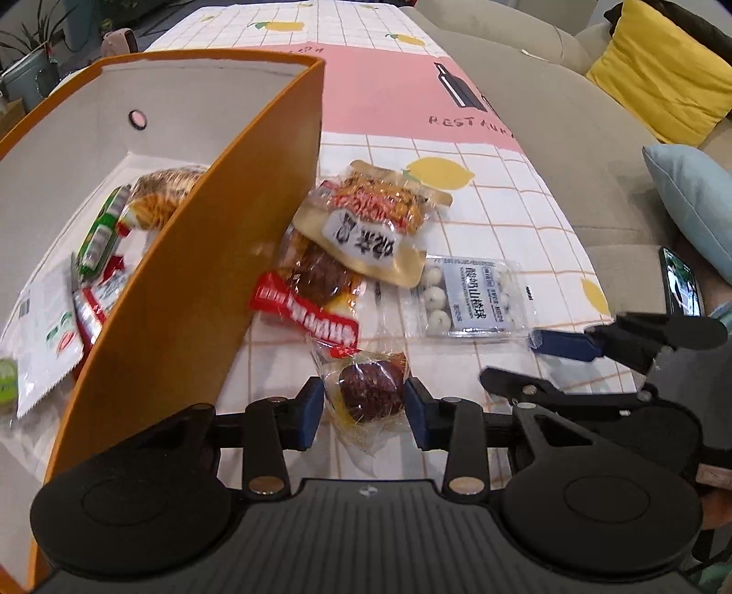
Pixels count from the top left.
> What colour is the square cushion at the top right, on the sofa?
The cushion is yellow.
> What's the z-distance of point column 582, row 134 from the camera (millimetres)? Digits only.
433
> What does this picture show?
A black two-fingered gripper is at a wrapped snack on a patterned tabletop, with more snack packets nearby, an open box of items on the left, and a sofa with cushions behind.
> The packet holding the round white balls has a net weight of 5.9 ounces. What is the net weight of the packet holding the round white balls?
Its net weight is 5.9 ounces.
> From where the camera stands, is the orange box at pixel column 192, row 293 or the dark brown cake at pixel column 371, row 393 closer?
orange box
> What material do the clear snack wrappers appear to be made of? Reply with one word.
Plastic
